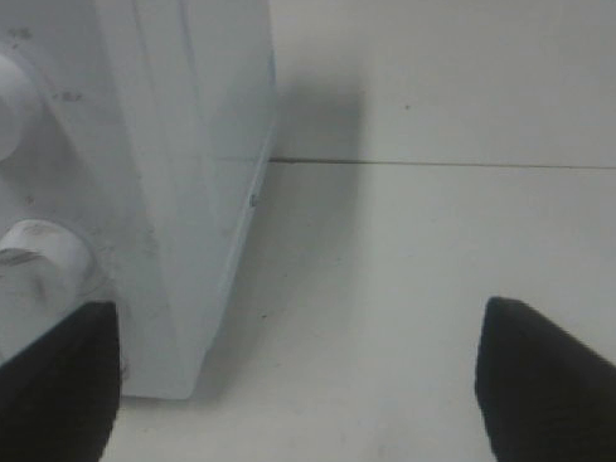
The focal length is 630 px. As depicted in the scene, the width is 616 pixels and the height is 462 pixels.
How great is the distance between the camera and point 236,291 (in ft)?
1.31

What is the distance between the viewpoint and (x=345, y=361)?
13.84 inches

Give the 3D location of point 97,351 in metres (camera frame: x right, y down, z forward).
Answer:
(-0.035, 0.020, 0.108)

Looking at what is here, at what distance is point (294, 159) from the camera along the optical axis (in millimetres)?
520

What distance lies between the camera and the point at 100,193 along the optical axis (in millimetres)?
239

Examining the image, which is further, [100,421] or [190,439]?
[190,439]

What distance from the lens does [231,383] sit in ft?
1.12

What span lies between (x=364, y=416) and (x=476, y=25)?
1.867 feet

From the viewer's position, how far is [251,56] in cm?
41.9

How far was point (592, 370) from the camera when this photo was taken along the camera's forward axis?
93mm

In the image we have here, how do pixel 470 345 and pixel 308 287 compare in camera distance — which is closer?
pixel 470 345

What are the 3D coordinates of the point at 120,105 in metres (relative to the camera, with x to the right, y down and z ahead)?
(-0.065, -0.044, 0.215)

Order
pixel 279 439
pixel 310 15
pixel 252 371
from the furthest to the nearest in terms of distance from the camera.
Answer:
pixel 310 15 > pixel 252 371 > pixel 279 439

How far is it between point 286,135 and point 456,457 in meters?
0.32

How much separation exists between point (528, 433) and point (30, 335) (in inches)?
10.02

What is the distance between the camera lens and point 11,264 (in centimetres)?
24.4

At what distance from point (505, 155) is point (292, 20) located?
38.7 centimetres

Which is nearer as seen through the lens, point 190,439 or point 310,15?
point 190,439

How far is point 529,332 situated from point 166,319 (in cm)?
20.3

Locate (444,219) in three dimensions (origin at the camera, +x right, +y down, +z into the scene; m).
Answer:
(0.097, -0.008, 0.451)

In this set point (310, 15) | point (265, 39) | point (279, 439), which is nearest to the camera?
point (279, 439)

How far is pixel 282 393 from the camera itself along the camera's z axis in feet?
1.10

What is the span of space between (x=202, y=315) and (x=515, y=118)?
36.7 centimetres
